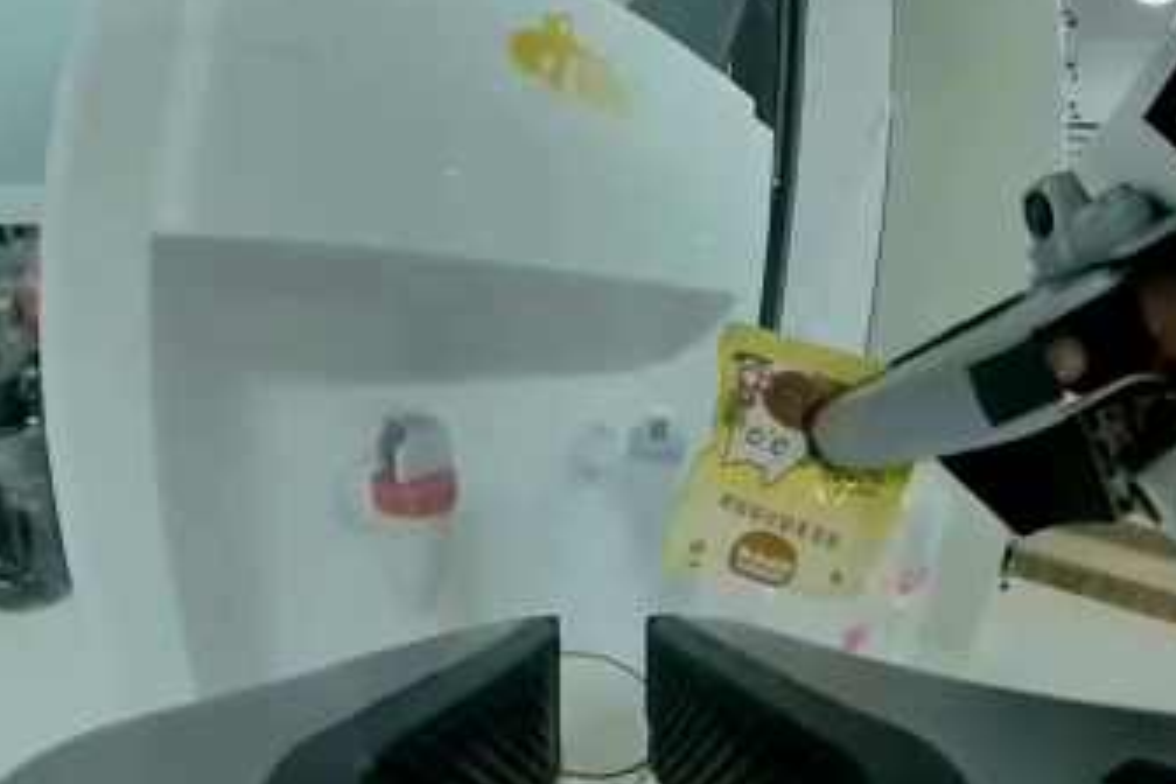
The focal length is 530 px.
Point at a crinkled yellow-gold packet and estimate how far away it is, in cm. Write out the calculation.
Position in the image: (764, 512)
Endpoints: (709, 447), (901, 502)
Apparent size = sqrt((901 - 709)^2 + (502 - 447)^2) = 200 px
Real size ≈ 7.0 cm
Depth = focal length * real size / apparent size = 530 * 7.0 / 200 = 18.6 cm
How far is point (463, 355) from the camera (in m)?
0.208
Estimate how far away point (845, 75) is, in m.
1.296
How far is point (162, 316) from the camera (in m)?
0.113
